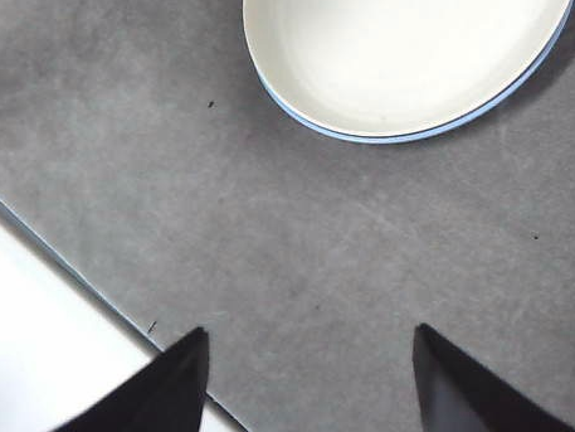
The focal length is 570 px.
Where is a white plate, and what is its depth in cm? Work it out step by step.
Position in the image: (394, 20)
Edges: (244, 23), (561, 23)
Span in pixels = 561 - 244 = 317 px
Physical span ~ 19.4 cm
Depth = focal length * physical span / span in pixels = 570 * 19.4 / 317 = 34.9 cm
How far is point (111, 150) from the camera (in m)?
0.423
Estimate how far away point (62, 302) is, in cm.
39.7
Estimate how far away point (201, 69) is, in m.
0.416
